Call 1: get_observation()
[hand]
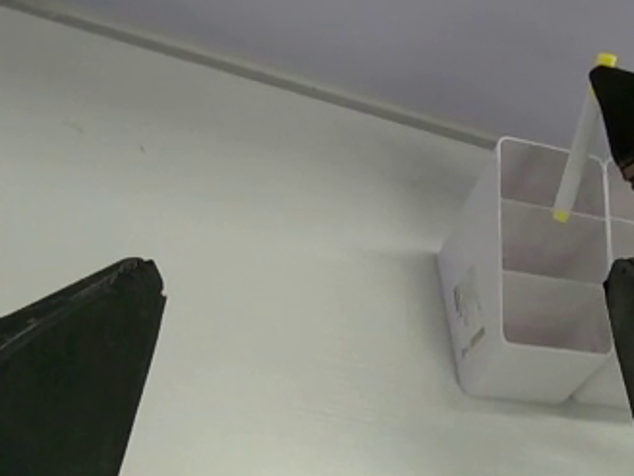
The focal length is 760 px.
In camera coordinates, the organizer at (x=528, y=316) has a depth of 561mm.
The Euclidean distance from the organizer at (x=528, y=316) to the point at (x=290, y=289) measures 181mm.
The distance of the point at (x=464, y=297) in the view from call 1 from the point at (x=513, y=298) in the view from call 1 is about 44mm.
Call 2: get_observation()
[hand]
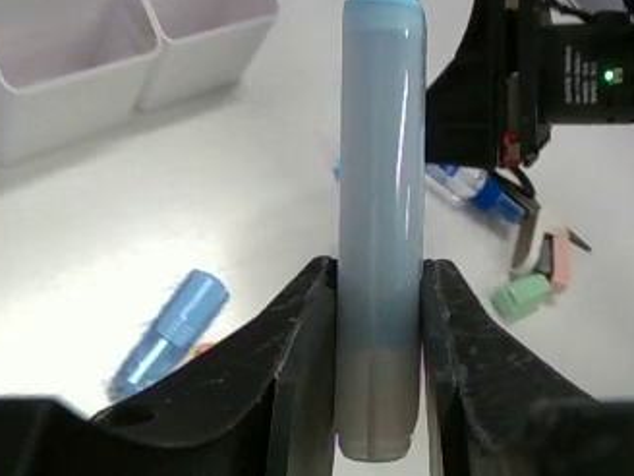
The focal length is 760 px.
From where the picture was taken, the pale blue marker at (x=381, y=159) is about 127mm away.
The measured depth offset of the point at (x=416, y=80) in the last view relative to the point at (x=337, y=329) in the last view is 26mm.
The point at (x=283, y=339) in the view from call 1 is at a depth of 552mm.
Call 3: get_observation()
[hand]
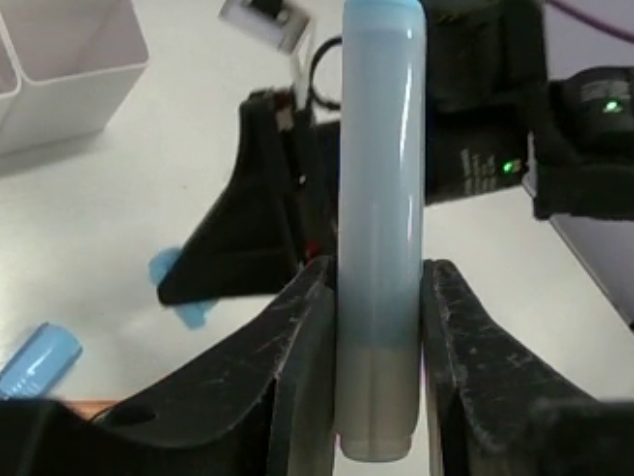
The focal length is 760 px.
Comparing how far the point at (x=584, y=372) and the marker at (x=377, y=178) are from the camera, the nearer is the marker at (x=377, y=178).
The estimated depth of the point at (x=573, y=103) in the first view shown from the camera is 778mm.
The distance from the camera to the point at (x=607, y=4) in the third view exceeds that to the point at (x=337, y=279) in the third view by 659mm.
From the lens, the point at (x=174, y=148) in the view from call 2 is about 496mm away.
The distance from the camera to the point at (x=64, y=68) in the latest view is 525mm.
